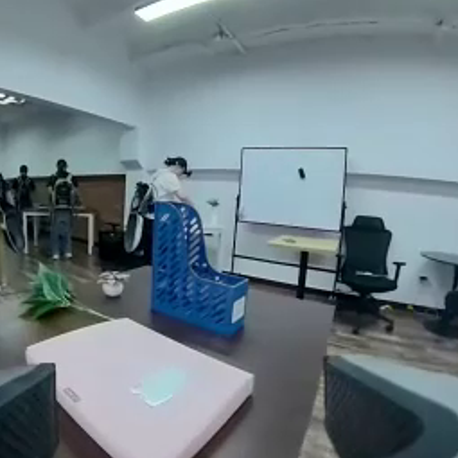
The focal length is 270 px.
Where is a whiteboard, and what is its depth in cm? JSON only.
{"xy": [273, 191], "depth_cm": 293.6}
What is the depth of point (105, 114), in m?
3.396
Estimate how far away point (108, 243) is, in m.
3.887
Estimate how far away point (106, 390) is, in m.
0.340
